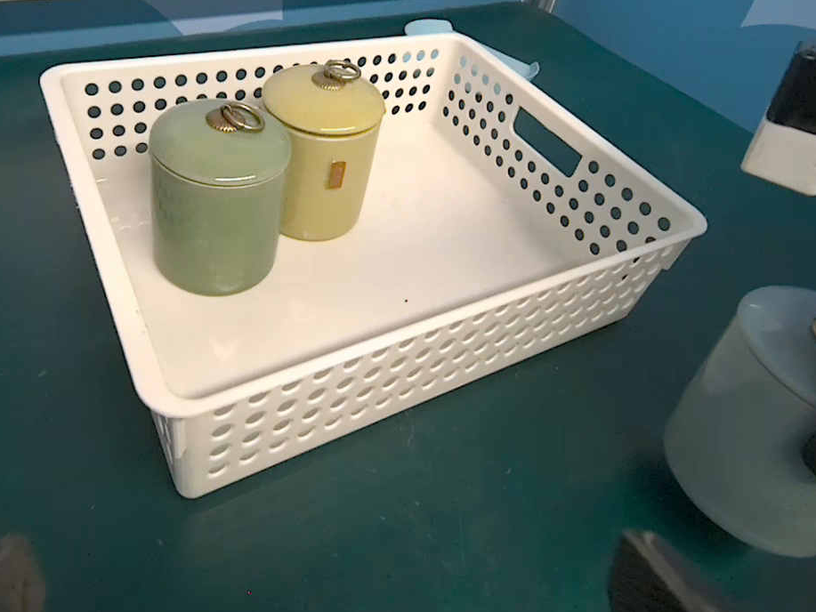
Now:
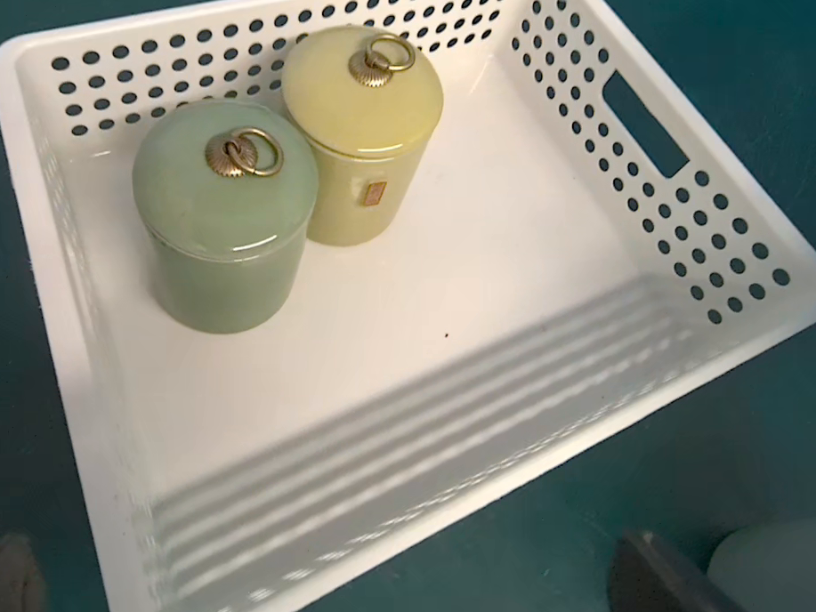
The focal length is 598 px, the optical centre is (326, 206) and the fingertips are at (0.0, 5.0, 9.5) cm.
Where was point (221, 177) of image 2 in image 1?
[218, 131]
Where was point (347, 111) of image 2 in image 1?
[312, 105]
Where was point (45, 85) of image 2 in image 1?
[79, 106]
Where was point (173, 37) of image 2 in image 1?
[177, 77]
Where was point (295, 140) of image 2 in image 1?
[273, 121]
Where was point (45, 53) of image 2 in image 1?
[81, 79]
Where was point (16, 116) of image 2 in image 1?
[63, 114]
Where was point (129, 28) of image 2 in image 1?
[144, 65]
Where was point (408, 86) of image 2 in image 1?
[357, 91]
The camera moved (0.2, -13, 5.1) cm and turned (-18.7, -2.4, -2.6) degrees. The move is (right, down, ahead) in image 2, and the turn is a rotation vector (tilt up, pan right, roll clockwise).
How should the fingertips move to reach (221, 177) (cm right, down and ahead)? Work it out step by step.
In image 1: (218, 131)
Lens distortion: small
Without the rotation = (218, 131) rotated by (18.7, 2.4, 2.6) degrees = (243, -87)
Shift in y = -87 - 177 = -264 px
Pixels from centre = -87 - 206 = -293 px
Depth = (focal length × move down - pixels from centre × move ahead) / shift = (598 × (-13) - (-293) × 5.1) / (-264) = (-7774 - (-1494.3)) / (-264) = -6279.7 / (-264) = 23.8 cm
Right of the camera = (x - centre x) × depth / focal length = (221 - 326) × 23.8 / 598 = -4.2 cm
Down from the camera = (y - centre y) × depth / focal length = (177 - 206) × 23.8 / 598 = -1.2 cm
From the fingertips = (right, down, depth) - fingertips = (-4.2, -1.2, 23.8) - (0.0, 5.0, 9.5) = (-4.2, -6.2, 14.3) cm
Would the fingertips close on that exact spot? no
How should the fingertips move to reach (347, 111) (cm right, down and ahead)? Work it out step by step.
In image 1: (312, 105)
Lens distortion: small
Without the rotation = (312, 105) rotated by (18.7, 2.4, 2.6) degrees = (347, -116)
Shift in y = -116 - 111 = -227 px
Pixels from centre = -116 - 206 = -322 px
Depth = (focal length × move down - pixels from centre × move ahead) / shift = (598 × (-13) - (-322) × 5.1) / (-227) = (-7774 - (-1642.2)) / (-227) = -6131.8 / (-227) = 27.0 cm
Right of the camera ≈ 1.0 cm
Down from the camera ≈ -4.0 cm
From the fingertips = (right, down, depth) - fingertips = (1.0, -4.0, 27.0) - (0.0, 5.0, 9.5) = (1.0, -9.0, 17.5) cm
Would the fingertips close on that exact spot? no
